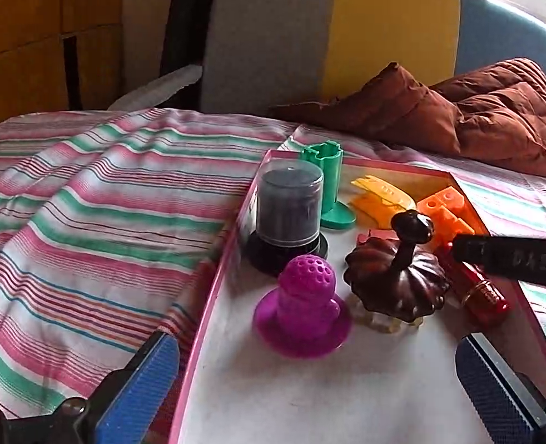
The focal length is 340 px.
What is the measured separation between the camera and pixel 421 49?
32.45 inches

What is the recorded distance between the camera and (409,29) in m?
0.813

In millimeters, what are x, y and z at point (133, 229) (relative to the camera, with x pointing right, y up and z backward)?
(-120, -6, -276)

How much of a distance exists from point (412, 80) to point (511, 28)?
29.62 inches

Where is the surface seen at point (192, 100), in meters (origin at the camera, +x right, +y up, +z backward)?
(-0.264, 0.383, -1.024)

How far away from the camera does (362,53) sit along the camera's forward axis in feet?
2.846

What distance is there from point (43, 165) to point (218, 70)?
728 millimetres

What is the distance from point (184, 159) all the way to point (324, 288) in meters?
0.272

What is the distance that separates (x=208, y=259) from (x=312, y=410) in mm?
125

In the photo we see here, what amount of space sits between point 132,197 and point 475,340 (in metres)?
0.310

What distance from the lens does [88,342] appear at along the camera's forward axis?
0.179 metres

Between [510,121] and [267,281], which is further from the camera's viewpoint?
[510,121]

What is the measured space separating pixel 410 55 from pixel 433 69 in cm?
7.8

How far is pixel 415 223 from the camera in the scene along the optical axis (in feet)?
0.548

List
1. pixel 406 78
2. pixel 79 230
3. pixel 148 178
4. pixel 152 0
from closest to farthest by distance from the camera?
1. pixel 79 230
2. pixel 148 178
3. pixel 406 78
4. pixel 152 0

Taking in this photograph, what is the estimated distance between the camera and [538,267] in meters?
0.095

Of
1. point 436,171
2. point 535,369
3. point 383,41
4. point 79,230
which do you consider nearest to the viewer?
point 535,369

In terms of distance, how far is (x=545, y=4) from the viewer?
33.27 inches

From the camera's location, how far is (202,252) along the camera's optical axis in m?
0.252

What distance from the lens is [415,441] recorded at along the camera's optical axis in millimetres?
130

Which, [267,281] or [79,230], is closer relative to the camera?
[267,281]

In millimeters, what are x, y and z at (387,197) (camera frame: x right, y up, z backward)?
(93, 20, -268)

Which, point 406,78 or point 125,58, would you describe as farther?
point 125,58
